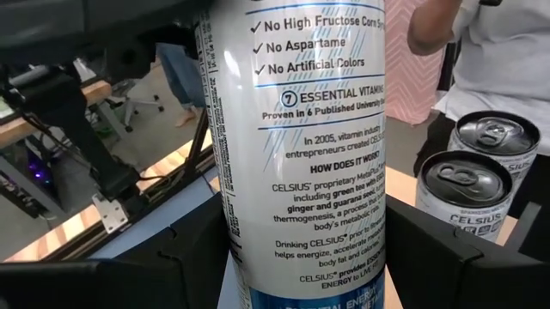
- Would the gripper have to move left or right to meet the placed can located at (493, 133)? Reply in plain English.
- For the placed can located at (493, 133), it's right.
- Give me the fingertip distance to the Arctic Vibe can located at (290, 51). Reply in plain English.
- 2.5in away.
- How far forward is the placed can located at (493, 133), measured from the fingertips along where the gripper points? Reply in plain English.
- About 5.7in, forward only.
